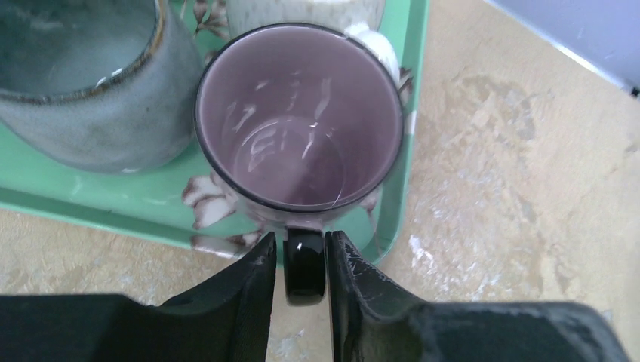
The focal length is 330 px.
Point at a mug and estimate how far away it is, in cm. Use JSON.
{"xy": [300, 124], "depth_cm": 16.5}
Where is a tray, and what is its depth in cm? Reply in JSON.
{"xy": [130, 205], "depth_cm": 19.3}
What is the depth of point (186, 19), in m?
0.238
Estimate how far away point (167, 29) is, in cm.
13.7
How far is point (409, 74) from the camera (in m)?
0.249
